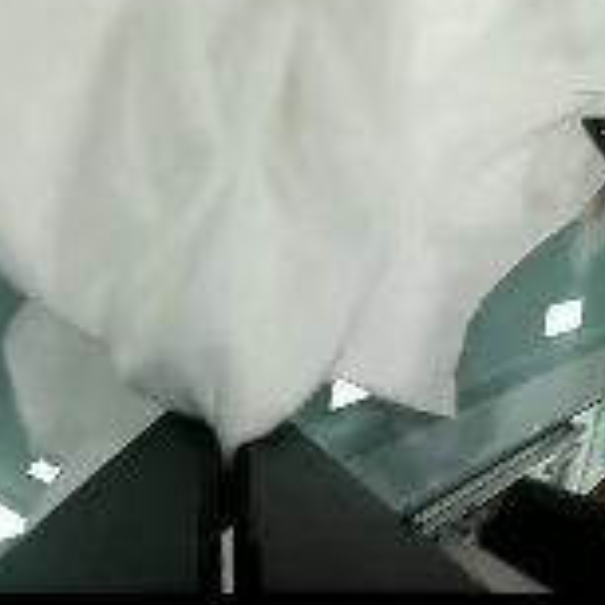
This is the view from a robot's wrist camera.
distance camera the spot at (440, 512)
A. 400 mm B. 817 mm C. 572 mm
Answer: C. 572 mm
Find the distance between the spot at (345, 401) and the camera.
A. 444 mm B. 203 mm C. 975 mm
Answer: A. 444 mm
Is the spot at (472, 338) or is the spot at (579, 278) the farther one from the camera?
A. the spot at (579, 278) B. the spot at (472, 338)
Answer: A. the spot at (579, 278)
